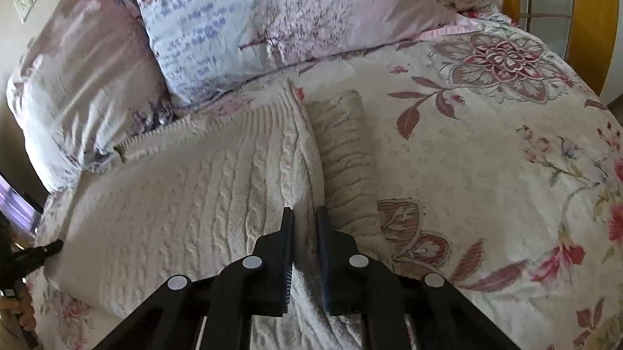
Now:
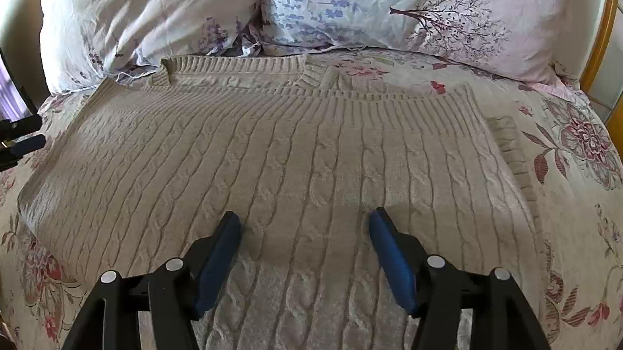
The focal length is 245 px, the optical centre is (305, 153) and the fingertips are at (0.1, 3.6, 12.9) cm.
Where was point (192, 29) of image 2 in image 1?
[123, 120]
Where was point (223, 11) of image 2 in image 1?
[137, 99]
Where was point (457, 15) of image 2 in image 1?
[292, 21]
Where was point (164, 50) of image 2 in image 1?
[112, 140]
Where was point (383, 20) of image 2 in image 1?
[238, 58]
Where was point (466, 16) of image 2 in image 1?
[300, 17]
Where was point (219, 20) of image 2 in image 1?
[136, 106]
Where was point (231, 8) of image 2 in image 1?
[141, 95]
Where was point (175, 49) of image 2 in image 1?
[119, 137]
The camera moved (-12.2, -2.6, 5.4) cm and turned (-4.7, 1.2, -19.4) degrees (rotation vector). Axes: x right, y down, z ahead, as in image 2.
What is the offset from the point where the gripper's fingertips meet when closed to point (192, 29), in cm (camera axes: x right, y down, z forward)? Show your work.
Match in image 1: (123, 120)
Lens distortion: too large to triangulate
Depth ≈ 22.7 cm
Right of the camera ≈ -12.5 cm
Down from the camera ≈ -13.8 cm
Offset = (right, down, depth) - fingertips = (-12.5, -13.8, 22.7) - (0.1, 3.6, 12.9) = (-12.6, -17.4, 9.8) cm
Between the fingers? no
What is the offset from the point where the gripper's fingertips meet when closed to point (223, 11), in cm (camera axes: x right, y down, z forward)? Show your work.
Match in image 1: (137, 99)
Lens distortion: too large to triangulate
Depth ≈ 22.9 cm
Right of the camera ≈ -9.1 cm
Down from the camera ≈ -15.8 cm
Offset = (right, down, depth) - fingertips = (-9.1, -15.8, 22.9) - (0.1, 3.6, 12.9) = (-9.2, -19.4, 10.0) cm
Between the fingers? no
